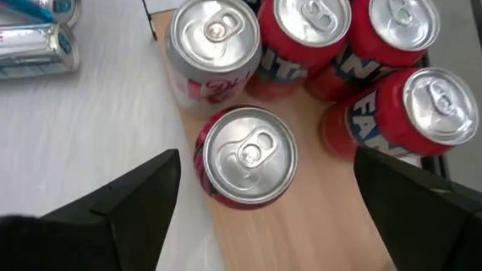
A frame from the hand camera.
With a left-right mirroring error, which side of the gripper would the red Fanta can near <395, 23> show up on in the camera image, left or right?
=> left
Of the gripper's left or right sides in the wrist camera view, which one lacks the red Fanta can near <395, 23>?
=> left
